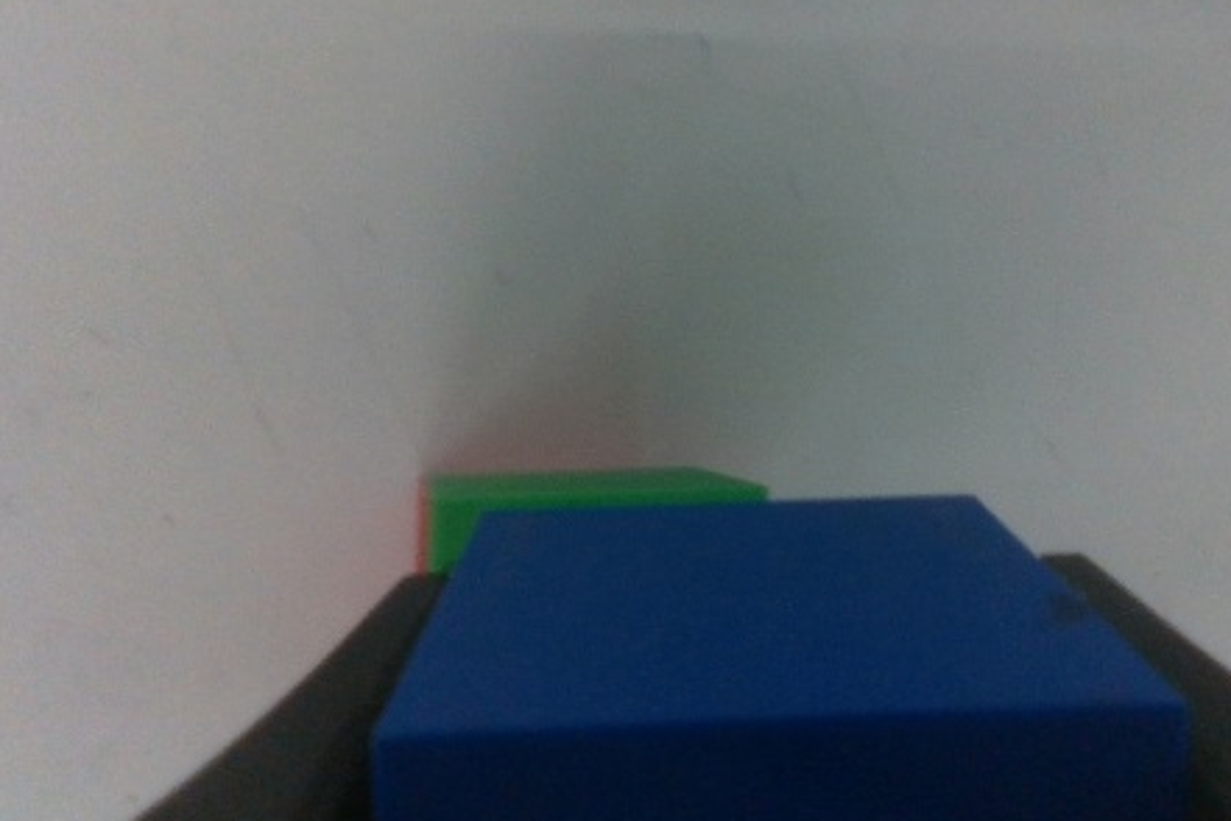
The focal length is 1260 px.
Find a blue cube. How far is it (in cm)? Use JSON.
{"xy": [794, 671], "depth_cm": 10.2}
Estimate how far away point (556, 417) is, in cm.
28.8
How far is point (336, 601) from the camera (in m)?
0.28
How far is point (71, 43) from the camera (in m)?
0.27
